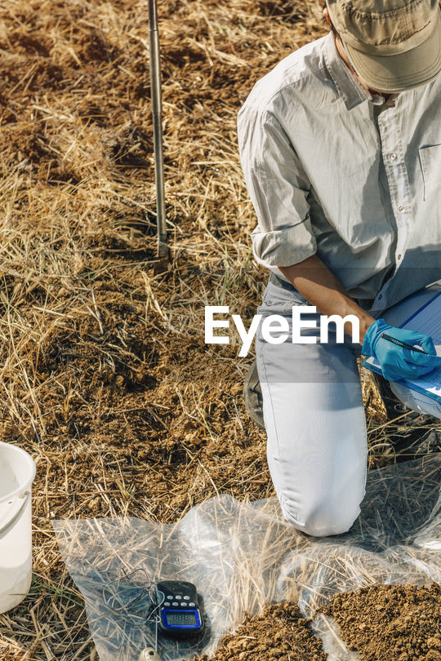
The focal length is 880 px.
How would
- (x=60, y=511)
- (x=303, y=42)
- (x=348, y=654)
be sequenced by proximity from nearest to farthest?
(x=348, y=654) < (x=60, y=511) < (x=303, y=42)

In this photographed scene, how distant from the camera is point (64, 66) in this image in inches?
159

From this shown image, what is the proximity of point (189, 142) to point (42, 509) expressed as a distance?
1.86 meters

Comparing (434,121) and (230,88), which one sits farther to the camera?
(230,88)

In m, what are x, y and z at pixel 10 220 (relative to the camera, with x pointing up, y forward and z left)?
(0.43, 3.46, 0.82)

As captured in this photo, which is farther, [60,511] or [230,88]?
[230,88]

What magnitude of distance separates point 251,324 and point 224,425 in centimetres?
39

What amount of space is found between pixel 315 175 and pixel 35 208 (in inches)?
60.2

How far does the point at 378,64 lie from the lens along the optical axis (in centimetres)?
209

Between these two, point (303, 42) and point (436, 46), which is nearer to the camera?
point (436, 46)

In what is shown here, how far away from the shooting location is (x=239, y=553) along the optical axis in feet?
7.65

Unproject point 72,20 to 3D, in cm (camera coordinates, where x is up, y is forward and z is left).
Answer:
(148, 421, 70)

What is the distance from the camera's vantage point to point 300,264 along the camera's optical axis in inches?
96.4

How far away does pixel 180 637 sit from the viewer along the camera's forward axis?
214 centimetres

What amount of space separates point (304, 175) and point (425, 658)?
1.27 meters

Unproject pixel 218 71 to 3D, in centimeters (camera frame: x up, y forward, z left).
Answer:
(118, 398, 1)

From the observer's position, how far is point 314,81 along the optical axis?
2.29 metres

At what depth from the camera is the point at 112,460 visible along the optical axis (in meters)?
2.71

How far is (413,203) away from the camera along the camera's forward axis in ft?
7.98

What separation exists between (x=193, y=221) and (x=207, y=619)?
177cm

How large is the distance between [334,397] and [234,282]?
950 millimetres

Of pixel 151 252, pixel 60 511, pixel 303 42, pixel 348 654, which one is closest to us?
pixel 348 654

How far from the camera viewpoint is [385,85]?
2.11 metres
